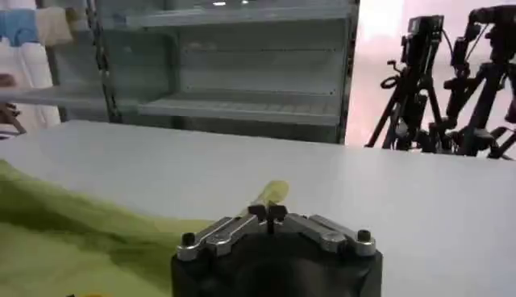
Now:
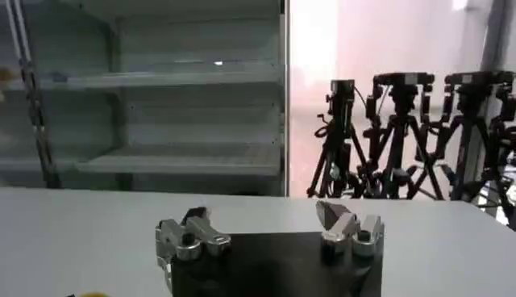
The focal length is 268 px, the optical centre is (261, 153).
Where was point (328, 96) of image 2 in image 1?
[404, 38]
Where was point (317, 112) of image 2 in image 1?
[387, 58]
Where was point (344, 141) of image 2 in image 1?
[420, 92]
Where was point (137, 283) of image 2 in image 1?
[198, 219]
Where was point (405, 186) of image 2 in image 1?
[487, 149]
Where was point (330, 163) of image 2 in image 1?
[397, 118]
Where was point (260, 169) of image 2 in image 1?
[317, 120]
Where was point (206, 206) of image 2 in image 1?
[265, 150]
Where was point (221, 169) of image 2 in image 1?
[275, 117]
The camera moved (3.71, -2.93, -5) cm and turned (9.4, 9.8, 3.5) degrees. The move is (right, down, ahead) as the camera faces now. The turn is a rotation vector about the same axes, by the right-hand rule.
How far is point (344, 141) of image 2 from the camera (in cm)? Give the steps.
Match in image 1: (420, 92)
Lens distortion: small
Without the rotation = (420, 92) rotated by (-9.4, -9.8, -3.5) degrees = (358, 133)
Parallax in x = 358 − 344 = 14 px
Pixels from centre = 358 − 261 = 97 px
Depth = (focal length × move right − pixels from centre × move ahead) / parallax = (268 × 3.71 − 97 × (-5)) / 14 = (994.28 − (-485)) / 14 = 1479.28 / 14 = 105.7 cm
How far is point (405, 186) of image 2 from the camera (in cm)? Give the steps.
Match in image 1: (487, 149)
Lens distortion: small
Without the rotation = (487, 149) rotated by (-9.4, -9.8, -3.5) degrees = (420, 180)
Parallax in x = 420 − 405 = 15 px
Pixels from centre = 420 − 261 = 159 px
Depth = (focal length × move right − pixels from centre × move ahead) / parallax = (268 × 3.71 − 159 × (-5)) / 15 = (994.28 − (-795)) / 15 = 1789.28 / 15 = 119.3 cm
